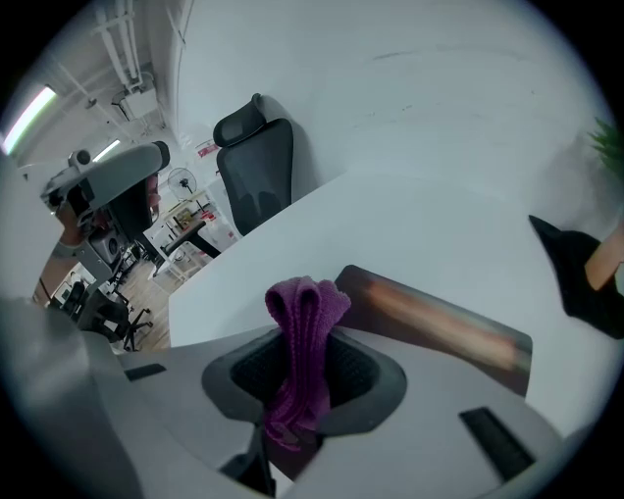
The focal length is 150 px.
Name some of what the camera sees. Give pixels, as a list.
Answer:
- purple cloth (306, 299)

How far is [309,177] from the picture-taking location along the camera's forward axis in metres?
0.602

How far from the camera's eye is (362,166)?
40.9 cm

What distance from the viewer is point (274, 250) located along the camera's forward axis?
0.246 meters

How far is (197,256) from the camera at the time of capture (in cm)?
155.2

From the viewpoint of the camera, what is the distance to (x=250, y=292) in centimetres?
19.1

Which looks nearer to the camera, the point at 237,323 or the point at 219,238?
the point at 237,323

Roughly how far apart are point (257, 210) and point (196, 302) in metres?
0.594

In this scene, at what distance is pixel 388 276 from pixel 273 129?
630mm

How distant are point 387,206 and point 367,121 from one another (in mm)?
258

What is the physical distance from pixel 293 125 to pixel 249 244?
0.497 m

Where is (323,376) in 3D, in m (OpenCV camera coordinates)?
(0.008, 0.088, 0.084)

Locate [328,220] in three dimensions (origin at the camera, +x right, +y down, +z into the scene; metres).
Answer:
(0.030, -0.055, 0.273)

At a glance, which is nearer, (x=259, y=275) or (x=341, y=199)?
(x=259, y=275)

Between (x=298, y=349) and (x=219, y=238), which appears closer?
(x=298, y=349)

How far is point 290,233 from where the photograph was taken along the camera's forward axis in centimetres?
27.0

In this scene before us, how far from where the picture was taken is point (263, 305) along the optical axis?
17.1 centimetres

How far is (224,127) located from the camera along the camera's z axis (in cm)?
54.6
